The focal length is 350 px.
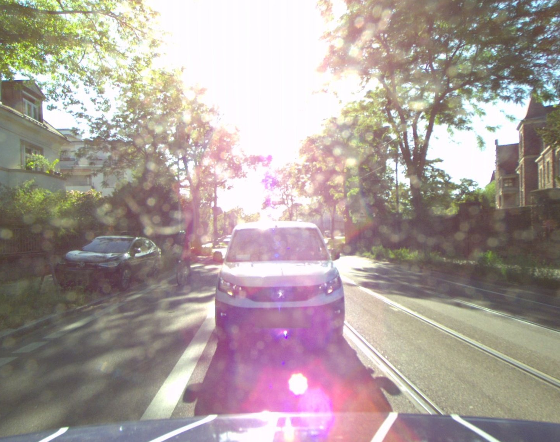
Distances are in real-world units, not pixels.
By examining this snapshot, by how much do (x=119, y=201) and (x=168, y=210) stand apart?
4.24m

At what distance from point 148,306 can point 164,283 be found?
4105 mm

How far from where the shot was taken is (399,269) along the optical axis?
15465mm

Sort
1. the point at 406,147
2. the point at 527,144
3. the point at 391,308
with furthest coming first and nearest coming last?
the point at 527,144 > the point at 406,147 > the point at 391,308

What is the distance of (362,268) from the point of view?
16010 millimetres

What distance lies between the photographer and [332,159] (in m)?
30.4

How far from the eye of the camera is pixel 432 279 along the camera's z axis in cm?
1216

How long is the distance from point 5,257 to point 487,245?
19.0m

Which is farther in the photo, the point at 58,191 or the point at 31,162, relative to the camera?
the point at 58,191

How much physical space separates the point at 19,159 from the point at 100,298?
14634mm

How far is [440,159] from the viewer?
4339cm

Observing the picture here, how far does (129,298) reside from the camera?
9.86 metres

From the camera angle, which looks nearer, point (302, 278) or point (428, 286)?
point (302, 278)

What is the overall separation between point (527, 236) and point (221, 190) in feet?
110

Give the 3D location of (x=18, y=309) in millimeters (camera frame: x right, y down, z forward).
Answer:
(-5320, 1800, 6986)

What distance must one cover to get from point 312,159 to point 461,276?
16944 mm

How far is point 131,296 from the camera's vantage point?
10.2 m

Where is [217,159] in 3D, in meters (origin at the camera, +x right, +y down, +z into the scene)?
(-6.69, -6.48, 37.69)

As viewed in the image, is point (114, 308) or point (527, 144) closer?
point (114, 308)

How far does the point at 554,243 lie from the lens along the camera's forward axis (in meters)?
12.5

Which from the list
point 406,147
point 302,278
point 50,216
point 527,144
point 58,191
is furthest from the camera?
point 527,144

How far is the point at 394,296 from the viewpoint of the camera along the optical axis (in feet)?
30.2

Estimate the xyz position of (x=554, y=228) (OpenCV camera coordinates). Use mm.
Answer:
(9657, 289, 12527)
